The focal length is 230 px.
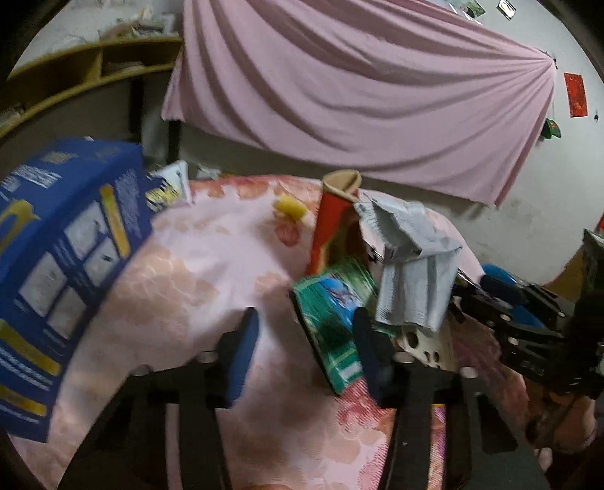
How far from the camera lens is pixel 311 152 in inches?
36.49

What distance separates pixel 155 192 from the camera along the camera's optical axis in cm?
15.7

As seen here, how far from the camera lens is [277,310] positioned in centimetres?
13.7

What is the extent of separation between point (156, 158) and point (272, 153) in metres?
0.70

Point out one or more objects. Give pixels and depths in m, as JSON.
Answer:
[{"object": "upright red carton", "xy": [332, 226], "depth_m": 0.142}]

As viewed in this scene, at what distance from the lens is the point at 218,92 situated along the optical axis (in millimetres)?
731

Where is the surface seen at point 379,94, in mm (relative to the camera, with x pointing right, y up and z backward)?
(317, 660, -754)

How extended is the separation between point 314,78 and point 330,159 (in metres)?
0.36

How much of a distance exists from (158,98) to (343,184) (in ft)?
4.14

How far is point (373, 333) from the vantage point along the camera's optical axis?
3.63 inches

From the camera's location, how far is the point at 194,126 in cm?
87.0

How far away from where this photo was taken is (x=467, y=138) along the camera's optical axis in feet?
2.55

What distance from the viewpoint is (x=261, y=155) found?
1.06 m

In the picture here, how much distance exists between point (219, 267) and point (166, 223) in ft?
0.22

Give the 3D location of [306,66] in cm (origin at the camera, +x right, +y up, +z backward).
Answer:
(1.4, 74.4, -70.0)

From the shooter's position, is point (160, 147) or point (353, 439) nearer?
point (353, 439)

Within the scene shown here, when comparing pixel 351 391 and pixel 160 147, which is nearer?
pixel 351 391

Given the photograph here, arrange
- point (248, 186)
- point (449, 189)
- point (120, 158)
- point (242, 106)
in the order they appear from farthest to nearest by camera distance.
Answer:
1. point (449, 189)
2. point (242, 106)
3. point (248, 186)
4. point (120, 158)
